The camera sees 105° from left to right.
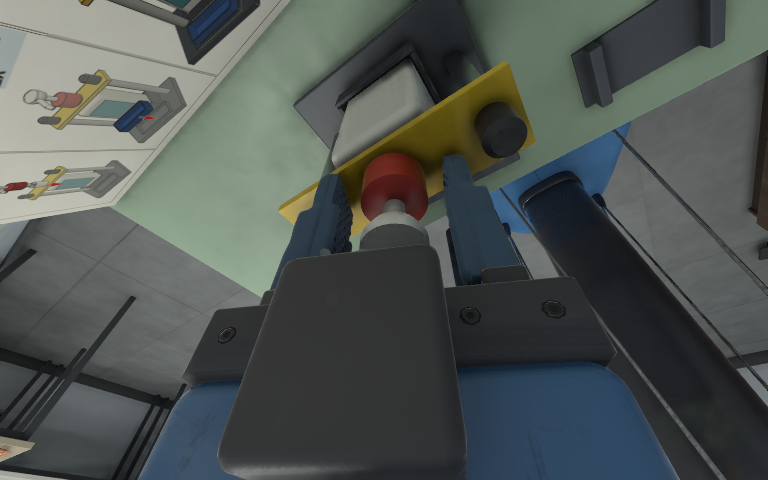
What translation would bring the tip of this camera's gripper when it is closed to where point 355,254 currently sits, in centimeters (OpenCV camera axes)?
(-1.1, 3.0, -9.8)

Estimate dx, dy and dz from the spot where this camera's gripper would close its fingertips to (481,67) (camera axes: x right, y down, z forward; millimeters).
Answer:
(67, -101, 64)

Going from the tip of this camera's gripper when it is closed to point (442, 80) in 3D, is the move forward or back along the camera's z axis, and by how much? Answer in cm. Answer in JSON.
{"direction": "forward", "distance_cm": 7.1}

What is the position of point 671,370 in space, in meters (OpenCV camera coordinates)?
(0.471, 0.214, 0.487)

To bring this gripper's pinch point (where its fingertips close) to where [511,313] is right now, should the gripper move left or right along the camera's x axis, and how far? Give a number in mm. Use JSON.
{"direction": "right", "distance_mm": 23}

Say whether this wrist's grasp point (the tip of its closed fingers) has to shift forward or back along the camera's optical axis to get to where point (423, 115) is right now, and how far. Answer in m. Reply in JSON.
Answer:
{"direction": "back", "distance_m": 0.019}

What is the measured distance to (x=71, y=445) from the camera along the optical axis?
2422 millimetres

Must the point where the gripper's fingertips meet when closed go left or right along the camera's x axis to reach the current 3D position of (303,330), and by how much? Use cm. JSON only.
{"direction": "left", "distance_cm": 1.8}

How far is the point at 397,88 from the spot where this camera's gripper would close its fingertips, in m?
0.061

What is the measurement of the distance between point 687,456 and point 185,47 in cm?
75.0

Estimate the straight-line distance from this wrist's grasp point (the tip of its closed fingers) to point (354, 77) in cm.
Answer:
12.3

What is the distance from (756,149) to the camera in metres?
1.099

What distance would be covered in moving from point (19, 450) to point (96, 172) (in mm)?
1944

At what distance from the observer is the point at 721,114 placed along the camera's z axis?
1017 millimetres

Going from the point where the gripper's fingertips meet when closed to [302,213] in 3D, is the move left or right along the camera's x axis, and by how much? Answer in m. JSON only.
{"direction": "left", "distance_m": 0.040}

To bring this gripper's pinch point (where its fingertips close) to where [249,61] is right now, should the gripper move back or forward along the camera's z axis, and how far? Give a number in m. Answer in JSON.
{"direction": "forward", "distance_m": 0.075}

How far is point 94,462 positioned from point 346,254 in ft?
12.765

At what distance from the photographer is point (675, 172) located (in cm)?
117.1

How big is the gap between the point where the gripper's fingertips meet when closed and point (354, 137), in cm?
3.4

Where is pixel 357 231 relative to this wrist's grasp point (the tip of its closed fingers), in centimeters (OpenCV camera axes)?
(-2.2, 2.2, 2.7)
